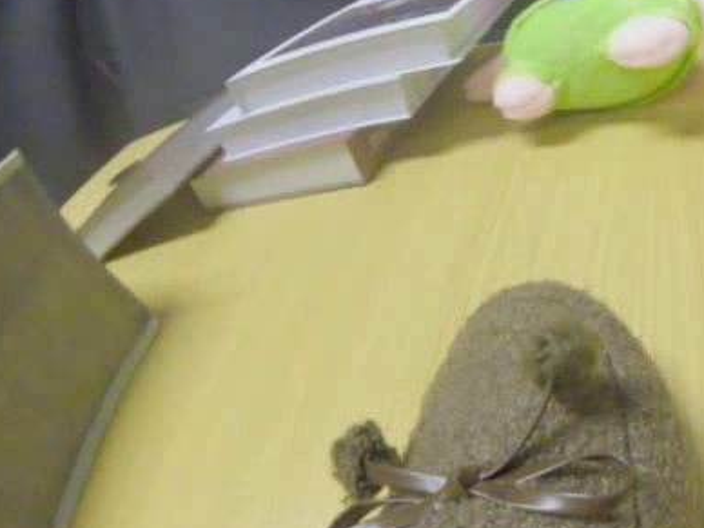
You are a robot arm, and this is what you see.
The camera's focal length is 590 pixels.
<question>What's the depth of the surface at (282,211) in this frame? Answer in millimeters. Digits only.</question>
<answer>458</answer>
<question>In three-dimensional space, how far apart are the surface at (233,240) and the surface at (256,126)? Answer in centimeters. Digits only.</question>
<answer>9.7</answer>
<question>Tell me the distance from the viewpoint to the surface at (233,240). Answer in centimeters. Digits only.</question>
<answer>46.3</answer>
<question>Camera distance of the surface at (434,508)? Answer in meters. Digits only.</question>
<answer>0.138</answer>
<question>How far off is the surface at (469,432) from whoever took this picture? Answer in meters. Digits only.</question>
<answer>0.156</answer>
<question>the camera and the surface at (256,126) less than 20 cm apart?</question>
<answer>Nope.</answer>
